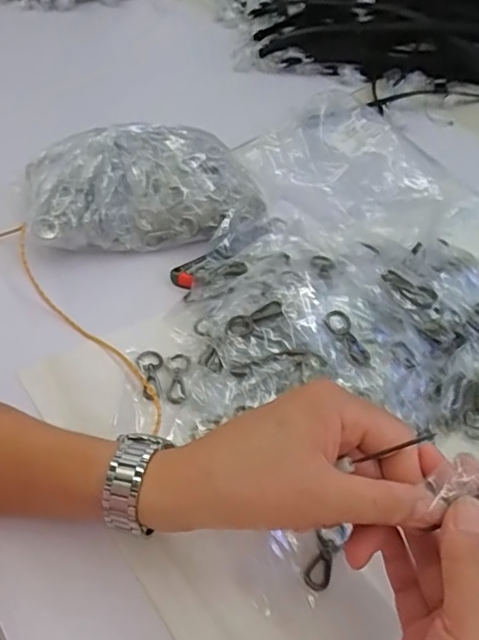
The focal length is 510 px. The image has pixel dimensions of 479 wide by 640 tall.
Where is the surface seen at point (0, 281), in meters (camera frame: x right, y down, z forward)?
(-0.235, -0.037, 0.486)

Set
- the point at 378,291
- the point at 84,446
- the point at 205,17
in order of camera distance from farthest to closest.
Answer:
the point at 205,17 → the point at 378,291 → the point at 84,446

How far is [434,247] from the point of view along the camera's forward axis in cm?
54.1

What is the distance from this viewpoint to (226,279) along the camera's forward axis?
0.482 meters

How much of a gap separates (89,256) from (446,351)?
1.129 ft

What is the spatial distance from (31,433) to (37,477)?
0.030m

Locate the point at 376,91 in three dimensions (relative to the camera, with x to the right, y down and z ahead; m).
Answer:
(0.191, -0.324, 0.817)

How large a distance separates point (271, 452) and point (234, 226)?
0.980ft

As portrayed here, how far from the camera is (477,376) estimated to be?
0.450 metres

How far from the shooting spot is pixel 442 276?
49.5 centimetres

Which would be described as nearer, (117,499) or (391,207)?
(117,499)

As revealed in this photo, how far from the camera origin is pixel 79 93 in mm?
1059

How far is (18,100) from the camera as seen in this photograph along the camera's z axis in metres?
1.073

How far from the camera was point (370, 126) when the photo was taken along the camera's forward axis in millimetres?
645

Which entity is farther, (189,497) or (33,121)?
(33,121)

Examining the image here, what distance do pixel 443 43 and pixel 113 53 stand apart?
591 millimetres

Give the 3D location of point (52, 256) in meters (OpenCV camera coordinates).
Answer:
(-0.190, -0.063, 0.508)

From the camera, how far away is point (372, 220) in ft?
1.849

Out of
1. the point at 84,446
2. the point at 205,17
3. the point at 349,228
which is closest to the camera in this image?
the point at 84,446

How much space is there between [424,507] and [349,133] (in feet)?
1.568

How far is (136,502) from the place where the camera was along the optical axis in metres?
0.265

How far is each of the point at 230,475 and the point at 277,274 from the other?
0.251 metres
